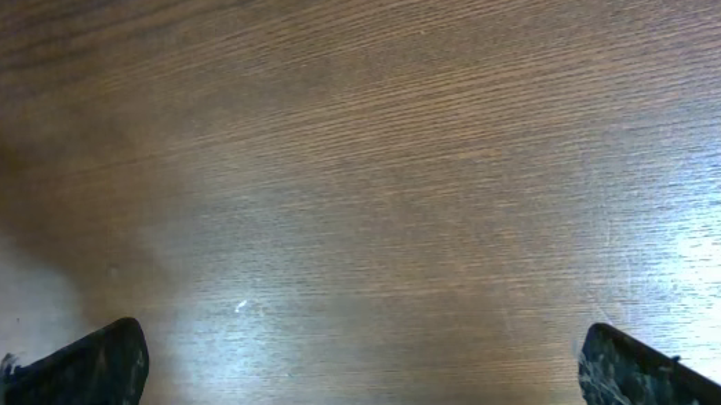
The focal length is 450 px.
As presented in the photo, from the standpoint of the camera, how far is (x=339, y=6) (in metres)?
0.214

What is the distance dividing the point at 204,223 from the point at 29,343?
231 mm

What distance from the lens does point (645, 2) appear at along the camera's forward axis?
17.9cm

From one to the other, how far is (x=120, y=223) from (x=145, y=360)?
238 mm

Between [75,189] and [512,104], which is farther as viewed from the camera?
[75,189]

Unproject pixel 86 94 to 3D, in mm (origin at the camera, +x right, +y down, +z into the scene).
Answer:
(-170, -67, 275)

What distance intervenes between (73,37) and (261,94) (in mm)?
125

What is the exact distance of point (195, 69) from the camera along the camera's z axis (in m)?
0.248

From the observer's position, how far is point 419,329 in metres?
0.266

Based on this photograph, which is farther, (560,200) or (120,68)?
(120,68)

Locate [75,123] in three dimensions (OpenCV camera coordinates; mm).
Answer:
(-182, -51, 285)

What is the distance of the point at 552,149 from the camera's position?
21.0cm

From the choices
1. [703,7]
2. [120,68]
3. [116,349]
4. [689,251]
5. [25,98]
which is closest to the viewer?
[116,349]

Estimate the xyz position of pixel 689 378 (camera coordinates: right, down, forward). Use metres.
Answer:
(0.051, 0.027, 0.069)

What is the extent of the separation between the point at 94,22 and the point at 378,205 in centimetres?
19.5

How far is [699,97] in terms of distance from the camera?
186 millimetres

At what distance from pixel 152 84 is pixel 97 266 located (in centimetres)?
14.9

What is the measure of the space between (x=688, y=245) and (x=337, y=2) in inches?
8.01

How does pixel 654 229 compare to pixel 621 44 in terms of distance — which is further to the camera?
pixel 654 229

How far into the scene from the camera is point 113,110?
0.897 ft

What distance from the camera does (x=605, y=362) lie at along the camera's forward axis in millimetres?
86

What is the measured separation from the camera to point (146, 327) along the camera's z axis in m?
0.332

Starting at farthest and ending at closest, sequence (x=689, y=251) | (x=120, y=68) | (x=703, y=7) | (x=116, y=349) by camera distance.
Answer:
(x=120, y=68)
(x=689, y=251)
(x=703, y=7)
(x=116, y=349)
